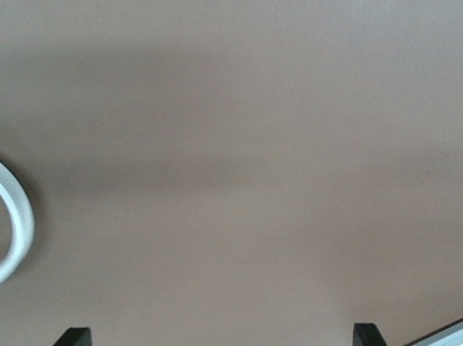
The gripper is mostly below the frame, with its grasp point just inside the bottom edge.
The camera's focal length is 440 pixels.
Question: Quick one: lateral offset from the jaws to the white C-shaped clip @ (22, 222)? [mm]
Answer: left 215 millimetres

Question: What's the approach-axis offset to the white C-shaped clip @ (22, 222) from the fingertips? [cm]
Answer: 26.4 centimetres

